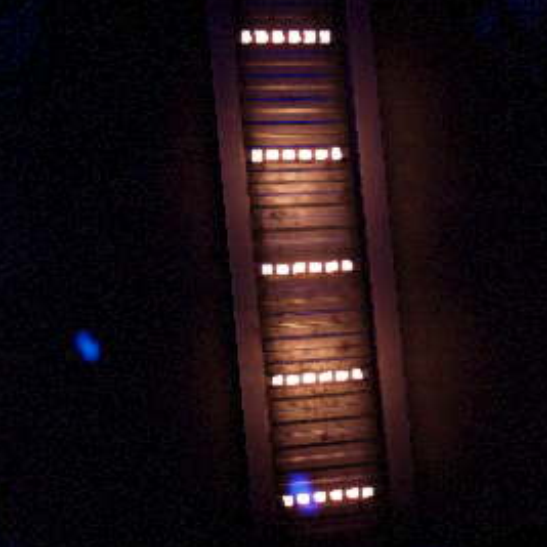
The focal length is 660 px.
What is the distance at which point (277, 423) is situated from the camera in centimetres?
944

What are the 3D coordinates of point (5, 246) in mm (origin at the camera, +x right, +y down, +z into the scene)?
(-3812, -341, 9090)

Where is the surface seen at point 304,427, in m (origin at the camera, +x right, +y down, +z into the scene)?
(0.43, 2.31, 9.55)

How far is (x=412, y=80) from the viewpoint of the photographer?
38.0 feet

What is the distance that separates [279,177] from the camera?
10.4 meters

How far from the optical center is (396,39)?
459 inches

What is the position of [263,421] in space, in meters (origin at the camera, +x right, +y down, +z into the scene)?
(-0.17, 2.14, 9.17)

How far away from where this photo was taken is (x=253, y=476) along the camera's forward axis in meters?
8.94

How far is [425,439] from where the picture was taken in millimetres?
10269

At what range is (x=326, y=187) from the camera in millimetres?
10537

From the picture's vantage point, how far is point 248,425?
9.10 m

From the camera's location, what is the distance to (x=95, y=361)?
9.07 metres
